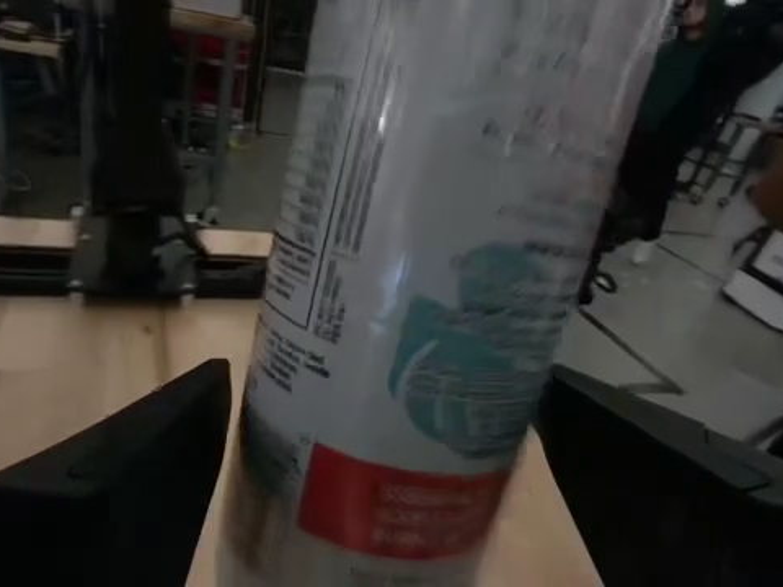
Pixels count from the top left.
Could you work out how far sideways the hand must move to line up with the can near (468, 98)?
0.7 cm to the right

